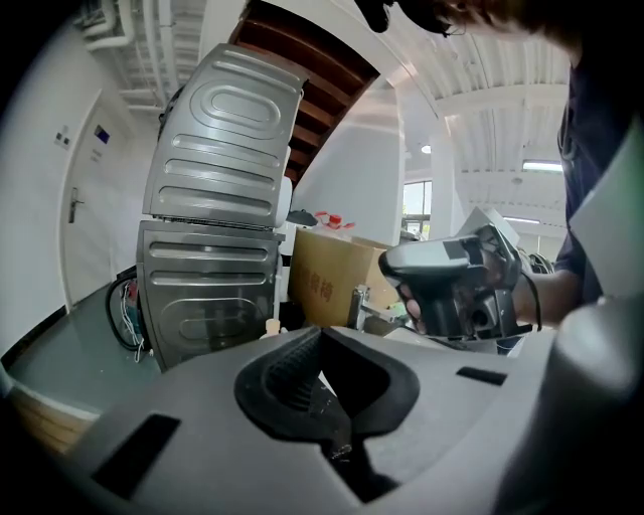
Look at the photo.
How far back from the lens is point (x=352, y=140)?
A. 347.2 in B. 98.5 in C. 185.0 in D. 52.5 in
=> D. 52.5 in
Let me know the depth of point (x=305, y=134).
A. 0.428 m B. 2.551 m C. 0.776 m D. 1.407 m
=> D. 1.407 m
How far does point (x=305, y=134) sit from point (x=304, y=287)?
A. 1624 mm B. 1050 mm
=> A. 1624 mm
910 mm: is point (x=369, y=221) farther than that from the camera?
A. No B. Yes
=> B. Yes
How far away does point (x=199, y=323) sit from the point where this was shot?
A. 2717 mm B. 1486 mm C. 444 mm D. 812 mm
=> C. 444 mm
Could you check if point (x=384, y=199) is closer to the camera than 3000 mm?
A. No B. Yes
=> B. Yes
